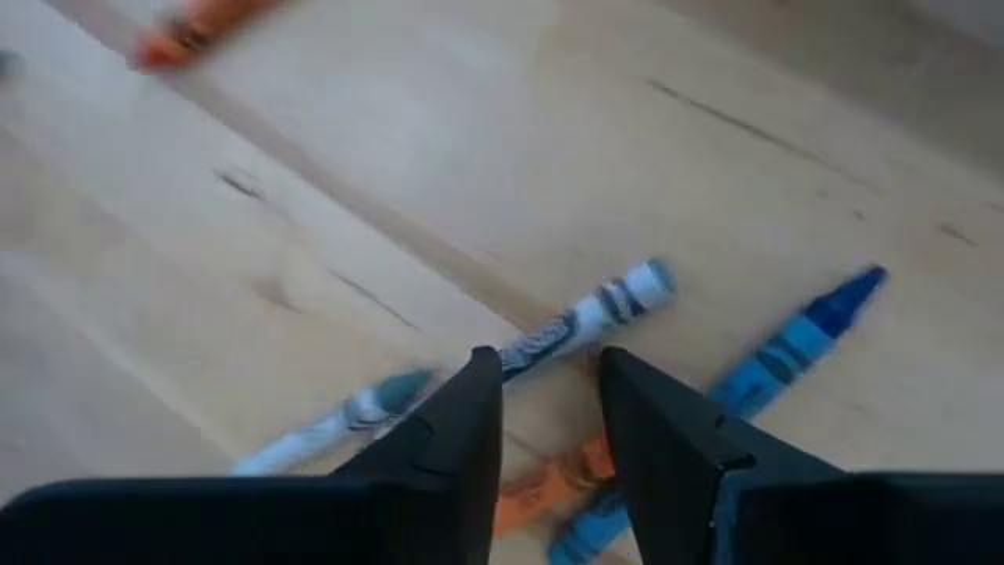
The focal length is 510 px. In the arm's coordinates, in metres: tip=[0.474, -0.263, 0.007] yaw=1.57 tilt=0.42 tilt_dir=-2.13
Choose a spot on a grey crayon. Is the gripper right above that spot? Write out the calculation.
Grey crayon: pixel (589, 320)
Spot straight below the gripper: (564, 365)
Gap right in the image: about 0.005 m
Gap up in the image: about 0.011 m
Image right, in the arm's axes = (cos(yaw), sin(yaw)) = (cos(1.57), sin(1.57)) = (0.001, 1.000)
Image up, in the arm's axes = (-sin(yaw), cos(yaw)) = (-1.000, 0.001)
Move = gap right * image right + gap up * image up = 0.005 * (0.001, 1.000) + 0.011 * (-1.000, 0.001) = (-0.011, 0.005) m
Target = tip + move = (0.474, -0.263) + (-0.011, 0.005) = (0.463, -0.258) m
Distance to move = sqrt((-0.011)^2 + 0.005^2) = 0.012 m
Lined up (within 0.02 m)? 0.012 < 0.02, so yes
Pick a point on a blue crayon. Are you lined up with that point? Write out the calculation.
Blue crayon: pixel (800, 336)
Spot straight below the gripper: (564, 365)
Gap right in the image: about 0.045 m
Gap up in the image: about 0.011 m
Image right, in the arm's axes = (cos(yaw), sin(yaw)) = (cos(1.57), sin(1.57)) = (0.001, 1.000)
Image up, in the arm's axes = (-sin(yaw), cos(yaw)) = (-1.000, 0.001)
Move = gap right * image right + gap up * image up = 0.045 * (0.001, 1.000) + 0.011 * (-1.000, 0.001) = (-0.011, 0.045) m
Target = tip + move = (0.474, -0.263) + (-0.011, 0.045) = (0.463, -0.218) m
Distance to move = sqrt((-0.011)^2 + 0.045^2) = 0.046 m
Lined up (within 0.02 m)? 0.046 >= 0.02, so no
